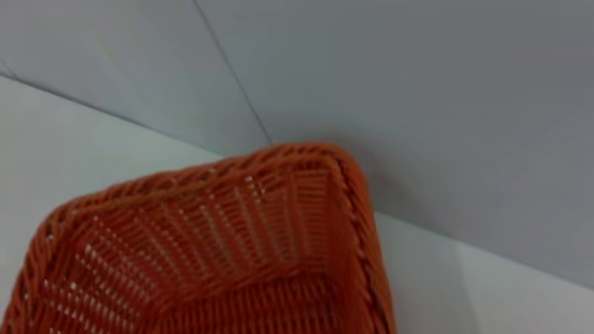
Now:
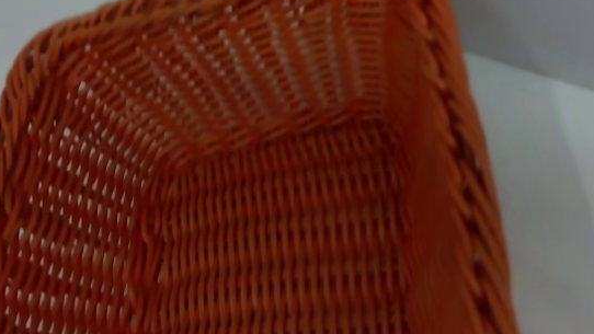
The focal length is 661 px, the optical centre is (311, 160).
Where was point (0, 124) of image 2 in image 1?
[23, 281]
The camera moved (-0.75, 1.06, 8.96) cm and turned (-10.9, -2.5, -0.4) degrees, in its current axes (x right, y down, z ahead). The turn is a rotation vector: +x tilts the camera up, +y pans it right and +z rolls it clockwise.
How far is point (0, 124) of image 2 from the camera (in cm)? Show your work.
Match in image 1: (23, 281)
Lens distortion: small
Corrected for the turn = (23, 281) rotated by (10.9, 2.5, 0.4) degrees = (61, 151)
Disparity in x = 61 - 0 = 61 px
Pixels from centre = 61 - 311 = -250 px
Depth = (focal length * move right - pixels from centre * move ahead) / disparity = (661 * (-0.75) - (-250) * 8.96) / 61 = (-495.75 - (-2240)) / 61 = 1744.25 / 61 = 28.6 cm
